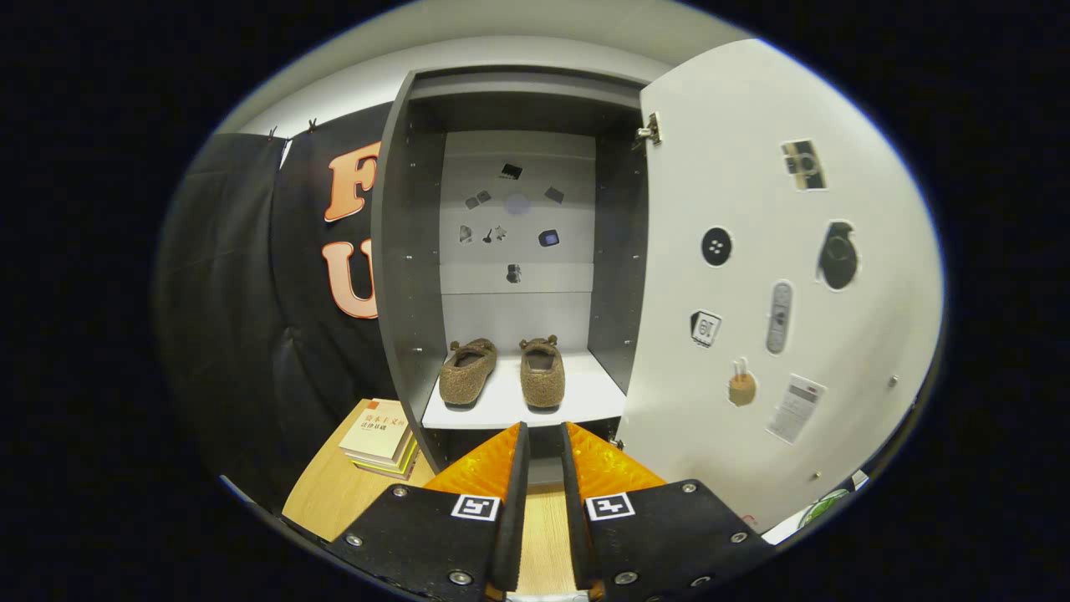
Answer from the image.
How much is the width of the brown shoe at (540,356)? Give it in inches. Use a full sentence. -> In reality, the brown shoe at (540,356) is 2.5 inches wide.
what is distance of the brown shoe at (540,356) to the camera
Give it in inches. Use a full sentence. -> From the lens, the brown shoe at (540,356) is about 18.5 inches away.
